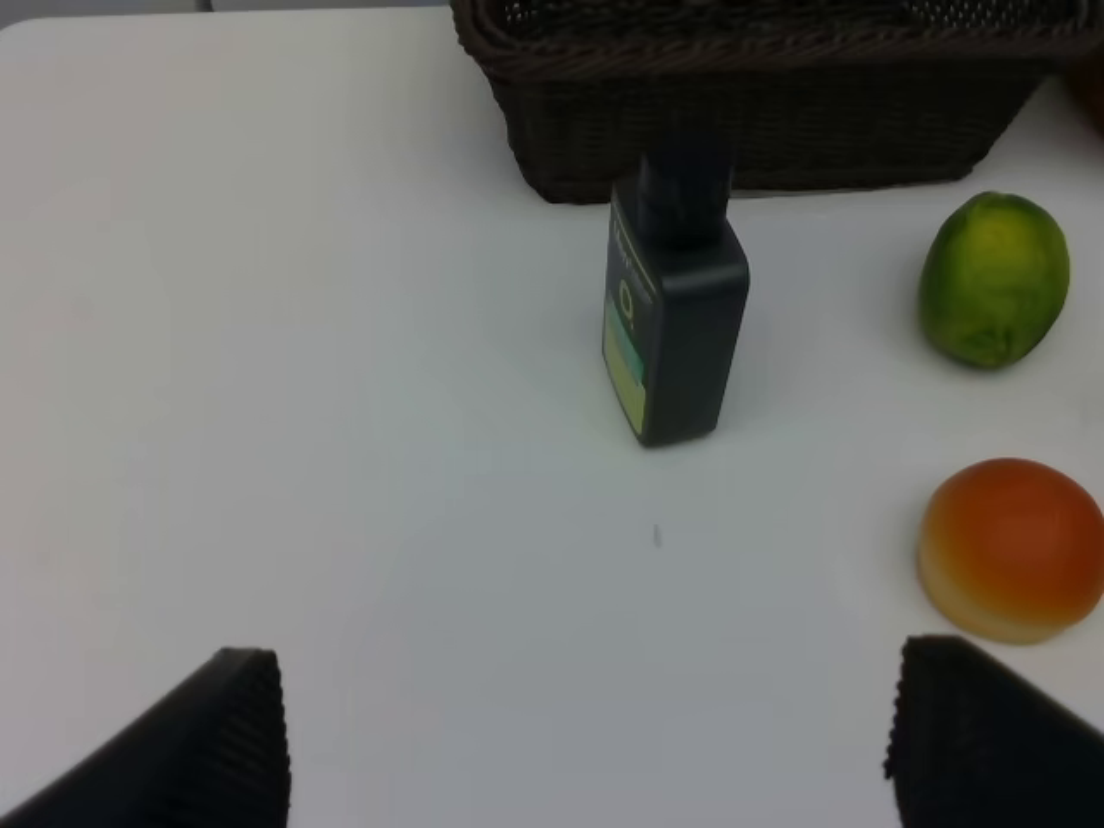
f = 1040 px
Question: What depth does the camera see the bottle at pixel 677,263 at? Reply in plain English.
Answer: The depth is 35.2 cm.

Question: What depth does the camera see the dark basket at pixel 834,94 at? Reply in plain English.
Answer: The depth is 46.8 cm.

Question: What depth does the camera see the green fruit at pixel 994,285 at? Reply in plain English.
Answer: The depth is 42.6 cm.

